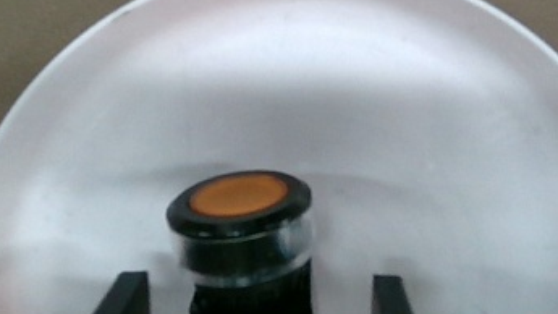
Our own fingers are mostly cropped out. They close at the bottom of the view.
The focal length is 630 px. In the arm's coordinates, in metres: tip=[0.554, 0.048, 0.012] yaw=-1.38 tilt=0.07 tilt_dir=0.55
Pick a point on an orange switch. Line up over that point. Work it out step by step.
Orange switch: at (249, 248)
Going straight down, the gripper lands at: (263, 308)
Offset right in the picture ≈ 0.000 m
Offset up in the picture ≈ 0.025 m
Picture right, in the arm's axes = (cos(yaw), sin(yaw)) = (cos(-1.38), sin(-1.38)) = (0.190, -0.982)
Picture up, in the arm's axes = (-sin(yaw), cos(yaw)) = (0.982, 0.190)
Move = offset right × picture right + offset up × picture up = 0.000 × (0.190, -0.982) + 0.025 × (0.982, 0.190) = (0.025, 0.005) m
Goal = tip + move = (0.554, 0.048) + (0.025, 0.005) = (0.579, 0.053) m
Distance to move = √(0.025² + 0.005²) = 0.025 m
Lined up before moving (within 0.02 m)? 0.025 ≥ 0.02, so no
